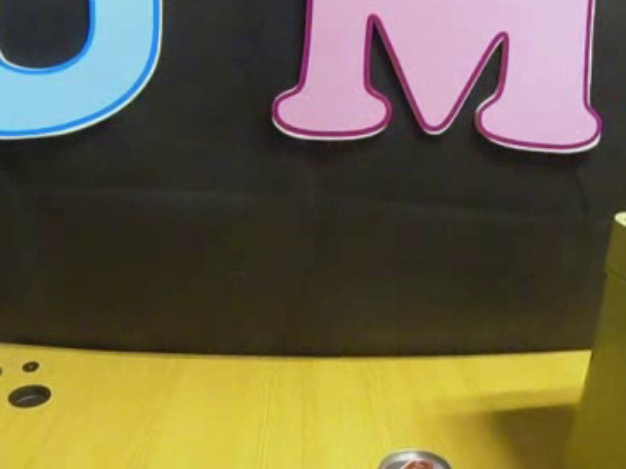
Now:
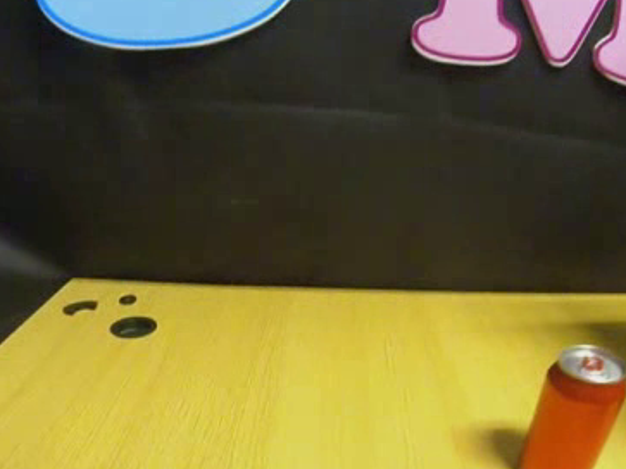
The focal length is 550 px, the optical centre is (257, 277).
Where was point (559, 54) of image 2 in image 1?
[435, 121]
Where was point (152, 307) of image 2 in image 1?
[50, 375]
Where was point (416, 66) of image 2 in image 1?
[279, 143]
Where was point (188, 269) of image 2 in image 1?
[87, 336]
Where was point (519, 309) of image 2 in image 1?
[406, 379]
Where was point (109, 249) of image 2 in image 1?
[12, 316]
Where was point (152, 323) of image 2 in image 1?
[47, 392]
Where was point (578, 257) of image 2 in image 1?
[471, 321]
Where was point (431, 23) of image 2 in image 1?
[292, 98]
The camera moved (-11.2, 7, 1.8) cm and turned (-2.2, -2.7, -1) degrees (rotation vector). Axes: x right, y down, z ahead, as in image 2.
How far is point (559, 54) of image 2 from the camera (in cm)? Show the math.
Match in image 1: (435, 121)
Lens distortion: too large to triangulate
Depth by eye ≈ 47.7 cm
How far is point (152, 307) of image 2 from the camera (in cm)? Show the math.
Match in image 1: (50, 375)
Lens distortion: too large to triangulate
Depth by eye ≈ 64.0 cm
